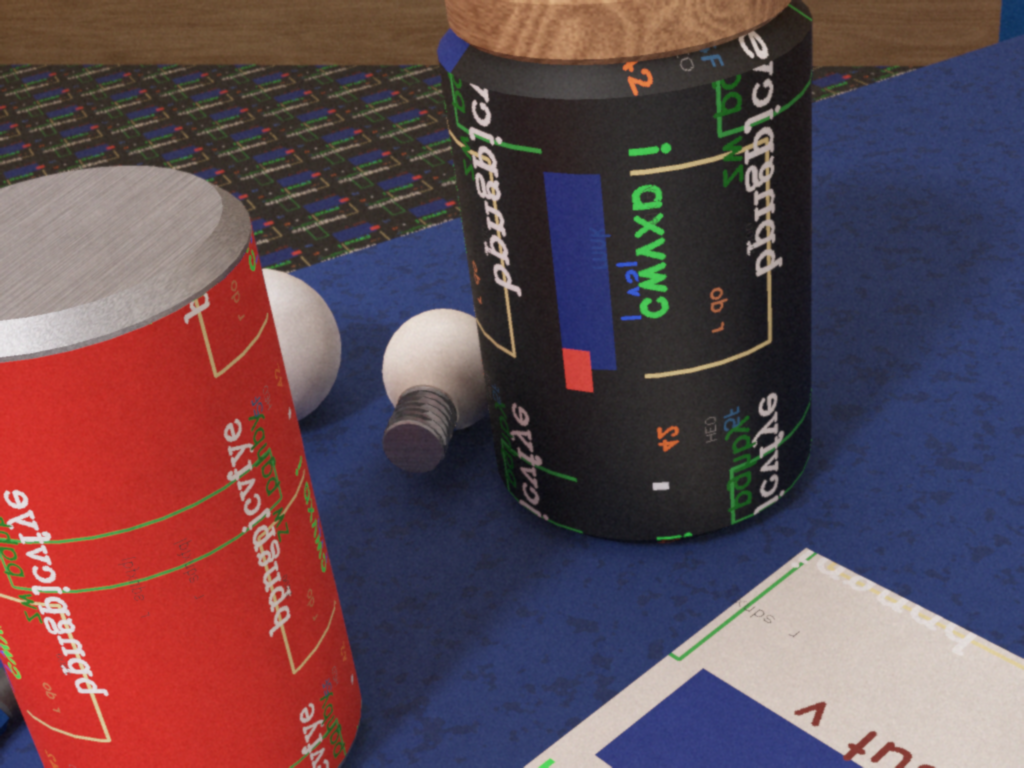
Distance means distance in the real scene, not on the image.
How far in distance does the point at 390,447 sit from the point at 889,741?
144 millimetres

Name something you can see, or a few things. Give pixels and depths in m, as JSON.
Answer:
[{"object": "bulb", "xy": [432, 387], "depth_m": 0.370}]

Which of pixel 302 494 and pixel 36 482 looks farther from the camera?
pixel 302 494

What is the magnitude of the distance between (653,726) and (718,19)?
0.144 meters

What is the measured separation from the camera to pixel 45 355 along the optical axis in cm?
21.4

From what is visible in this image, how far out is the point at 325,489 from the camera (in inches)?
14.90

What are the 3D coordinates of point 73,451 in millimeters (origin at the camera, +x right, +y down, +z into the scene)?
(-70, 11, 223)

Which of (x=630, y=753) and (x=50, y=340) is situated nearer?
(x=50, y=340)

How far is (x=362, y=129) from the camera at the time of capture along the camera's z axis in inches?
117.80

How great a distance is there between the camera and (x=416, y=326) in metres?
0.381

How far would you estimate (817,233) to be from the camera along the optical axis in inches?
18.56

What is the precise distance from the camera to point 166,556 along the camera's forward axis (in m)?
0.238

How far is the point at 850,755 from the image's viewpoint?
0.281 m

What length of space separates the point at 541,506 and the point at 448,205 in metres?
2.306

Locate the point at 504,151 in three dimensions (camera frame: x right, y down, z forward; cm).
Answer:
(-0.2, -4.9, 29.4)

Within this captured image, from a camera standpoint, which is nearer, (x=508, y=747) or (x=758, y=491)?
(x=508, y=747)

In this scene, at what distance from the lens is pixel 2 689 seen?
12.25 inches

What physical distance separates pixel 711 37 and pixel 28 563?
161 mm
